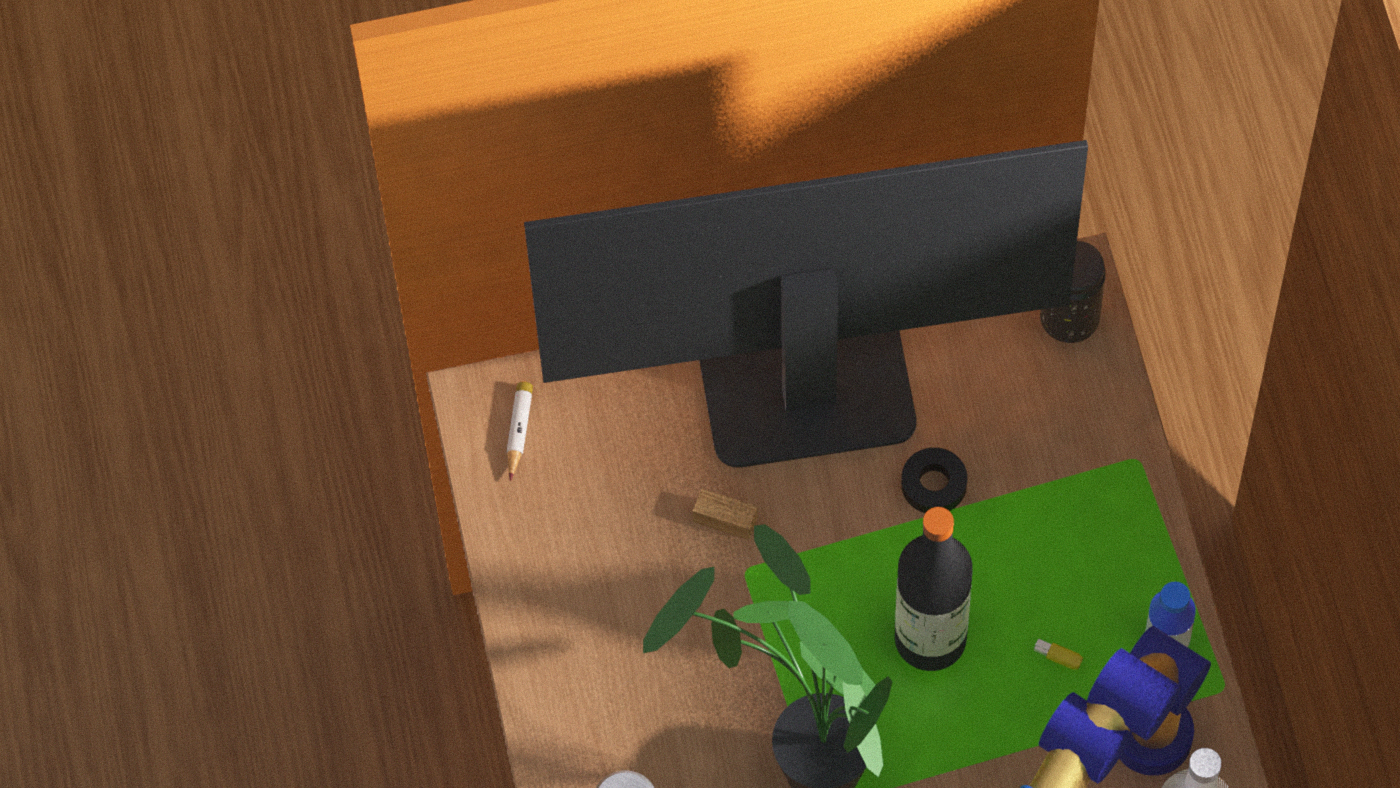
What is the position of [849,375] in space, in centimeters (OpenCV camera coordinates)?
(16.2, -2.0, 483.2)

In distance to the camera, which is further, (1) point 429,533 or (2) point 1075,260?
(1) point 429,533

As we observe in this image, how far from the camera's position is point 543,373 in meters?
4.703

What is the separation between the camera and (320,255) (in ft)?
19.534

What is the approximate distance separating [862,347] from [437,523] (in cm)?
108.9

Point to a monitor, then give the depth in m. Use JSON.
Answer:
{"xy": [806, 289], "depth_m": 4.576}

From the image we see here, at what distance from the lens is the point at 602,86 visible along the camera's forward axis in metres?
4.658

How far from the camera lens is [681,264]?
4.529m

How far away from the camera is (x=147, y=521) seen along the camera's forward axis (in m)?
5.790

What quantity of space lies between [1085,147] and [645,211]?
442 mm

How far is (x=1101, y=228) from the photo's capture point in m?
5.947

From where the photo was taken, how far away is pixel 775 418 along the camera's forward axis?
4812 mm

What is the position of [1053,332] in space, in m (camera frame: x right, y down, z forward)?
(0.383, -0.067, 4.840)

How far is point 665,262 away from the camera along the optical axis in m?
4.520

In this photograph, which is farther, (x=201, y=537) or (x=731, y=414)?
(x=201, y=537)

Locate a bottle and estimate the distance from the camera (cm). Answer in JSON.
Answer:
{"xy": [933, 595], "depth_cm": 451.8}

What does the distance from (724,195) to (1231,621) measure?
151.5 cm

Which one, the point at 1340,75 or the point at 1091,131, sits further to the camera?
the point at 1091,131

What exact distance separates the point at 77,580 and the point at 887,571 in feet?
4.679
